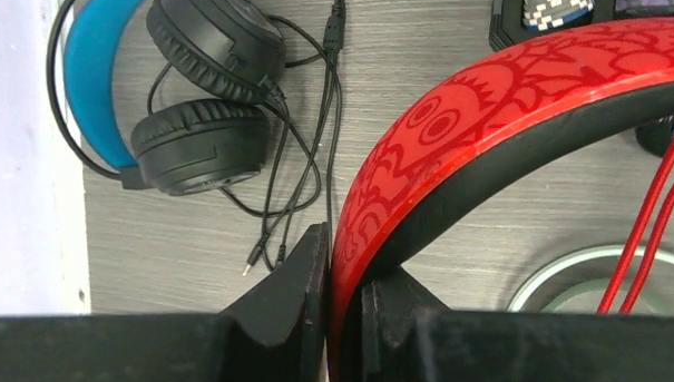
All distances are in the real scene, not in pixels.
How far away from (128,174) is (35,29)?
238mm

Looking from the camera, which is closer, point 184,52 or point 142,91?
point 184,52

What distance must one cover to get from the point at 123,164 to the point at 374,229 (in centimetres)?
37.2

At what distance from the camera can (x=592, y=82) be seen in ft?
0.27

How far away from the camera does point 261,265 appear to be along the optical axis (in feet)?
1.41

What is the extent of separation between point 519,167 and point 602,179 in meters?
0.29

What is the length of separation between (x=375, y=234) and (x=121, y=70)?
422 millimetres

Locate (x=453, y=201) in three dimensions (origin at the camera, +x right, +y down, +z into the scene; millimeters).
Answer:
(22, 2, 92)

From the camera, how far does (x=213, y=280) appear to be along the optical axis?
448 mm

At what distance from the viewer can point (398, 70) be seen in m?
0.37

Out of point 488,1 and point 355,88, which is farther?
point 355,88

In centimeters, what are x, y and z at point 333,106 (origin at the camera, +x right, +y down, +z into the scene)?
(-0.2, -6.8, 38.9)

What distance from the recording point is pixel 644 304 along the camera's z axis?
1.107 ft

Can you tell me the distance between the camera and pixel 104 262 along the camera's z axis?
0.48m

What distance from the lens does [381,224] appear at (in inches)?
3.65

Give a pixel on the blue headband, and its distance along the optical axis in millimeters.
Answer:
(91,70), 421 millimeters

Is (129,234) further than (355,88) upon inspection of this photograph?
Yes

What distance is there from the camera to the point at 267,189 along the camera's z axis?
39.7 centimetres
